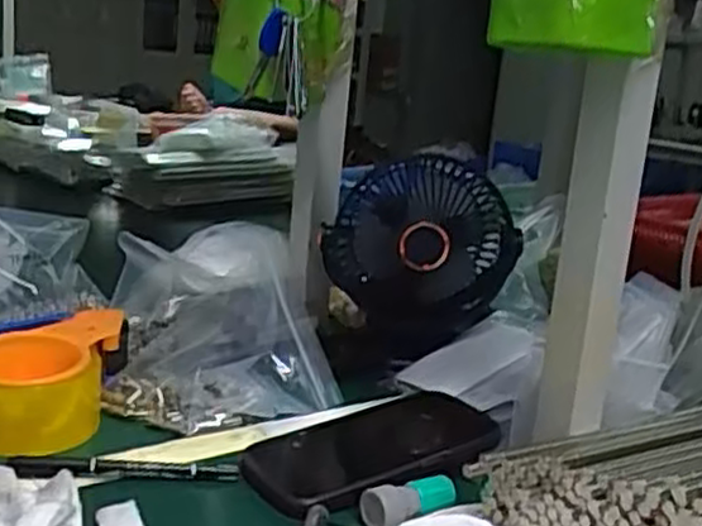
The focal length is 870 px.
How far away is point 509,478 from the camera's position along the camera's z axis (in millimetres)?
494

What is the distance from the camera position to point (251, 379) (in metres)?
0.641

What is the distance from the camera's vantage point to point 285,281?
793mm

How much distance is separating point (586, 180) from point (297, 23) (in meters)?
0.252

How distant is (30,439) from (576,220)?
1.285 feet

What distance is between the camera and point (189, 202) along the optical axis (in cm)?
135.4

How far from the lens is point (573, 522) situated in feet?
1.529

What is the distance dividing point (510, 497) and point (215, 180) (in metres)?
0.990

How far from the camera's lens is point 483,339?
2.388ft

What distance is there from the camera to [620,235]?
516mm

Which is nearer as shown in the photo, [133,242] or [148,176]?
[133,242]

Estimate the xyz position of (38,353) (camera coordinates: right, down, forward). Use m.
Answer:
(-0.220, 0.064, 0.610)

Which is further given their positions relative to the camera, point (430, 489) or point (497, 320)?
point (497, 320)

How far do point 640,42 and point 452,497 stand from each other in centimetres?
28.4

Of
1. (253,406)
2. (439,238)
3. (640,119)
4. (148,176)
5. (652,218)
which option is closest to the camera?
(640,119)

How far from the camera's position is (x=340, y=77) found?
0.721 metres

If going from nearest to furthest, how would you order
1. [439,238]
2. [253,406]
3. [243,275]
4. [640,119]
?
[640,119] → [253,406] → [439,238] → [243,275]

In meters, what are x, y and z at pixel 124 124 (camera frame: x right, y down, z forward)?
(-0.457, -0.279, 1.752)

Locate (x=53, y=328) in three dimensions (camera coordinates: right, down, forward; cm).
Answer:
(-21.6, 4.7, 63.0)

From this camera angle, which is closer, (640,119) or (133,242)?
(640,119)

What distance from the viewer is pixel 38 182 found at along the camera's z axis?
1495 millimetres

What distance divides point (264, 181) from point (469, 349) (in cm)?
77.6

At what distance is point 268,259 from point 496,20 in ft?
1.222
